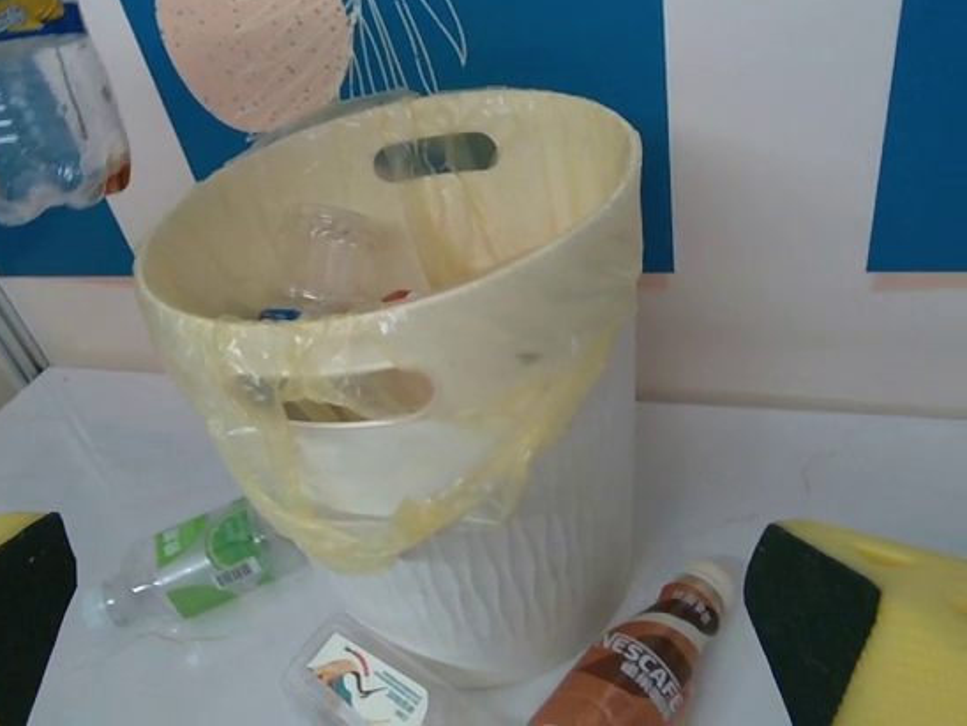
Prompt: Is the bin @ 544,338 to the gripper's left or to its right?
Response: right

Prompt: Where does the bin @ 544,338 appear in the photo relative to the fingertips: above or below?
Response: above

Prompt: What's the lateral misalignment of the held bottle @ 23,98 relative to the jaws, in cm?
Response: 13 centimetres left

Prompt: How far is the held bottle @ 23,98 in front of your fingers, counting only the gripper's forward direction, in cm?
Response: 18 centimetres

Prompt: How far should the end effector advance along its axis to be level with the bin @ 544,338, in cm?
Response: 17 centimetres

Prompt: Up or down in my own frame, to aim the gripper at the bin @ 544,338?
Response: down

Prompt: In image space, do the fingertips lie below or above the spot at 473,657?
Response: above

